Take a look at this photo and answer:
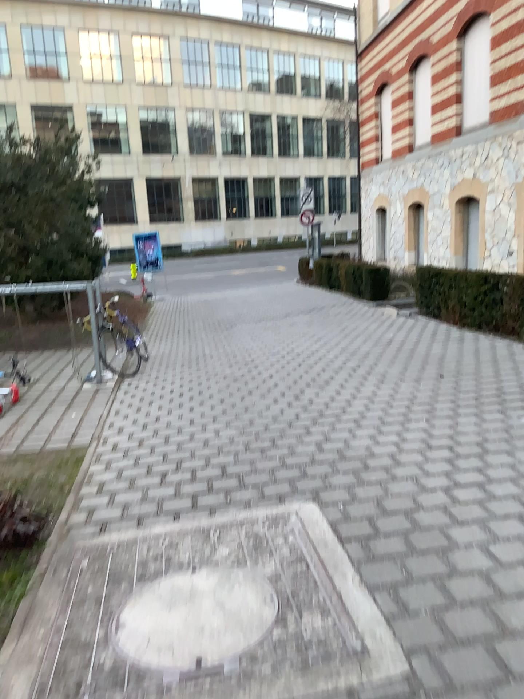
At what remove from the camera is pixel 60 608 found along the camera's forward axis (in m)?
2.41

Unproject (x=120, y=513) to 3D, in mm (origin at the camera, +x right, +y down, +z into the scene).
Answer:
(-799, 973, 3293)

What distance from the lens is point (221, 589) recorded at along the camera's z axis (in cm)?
245

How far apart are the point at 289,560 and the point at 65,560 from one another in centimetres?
110

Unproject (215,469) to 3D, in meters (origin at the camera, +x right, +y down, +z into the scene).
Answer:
(-0.30, 0.84, 3.80)

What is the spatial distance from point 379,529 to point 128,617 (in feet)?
4.09

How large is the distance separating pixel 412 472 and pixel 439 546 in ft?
2.79

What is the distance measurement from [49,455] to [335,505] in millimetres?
2199

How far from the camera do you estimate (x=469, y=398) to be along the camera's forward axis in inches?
185

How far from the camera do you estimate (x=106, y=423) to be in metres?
4.95

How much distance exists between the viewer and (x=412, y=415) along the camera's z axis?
4.47 meters

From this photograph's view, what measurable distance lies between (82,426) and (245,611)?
298 cm

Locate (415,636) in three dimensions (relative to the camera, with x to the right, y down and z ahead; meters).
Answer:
(0.55, 1.05, 2.07)

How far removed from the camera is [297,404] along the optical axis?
16.4ft

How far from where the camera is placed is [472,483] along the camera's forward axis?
3.26 metres

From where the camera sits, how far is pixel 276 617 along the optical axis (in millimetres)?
2242

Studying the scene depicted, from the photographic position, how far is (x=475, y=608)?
2.20 meters
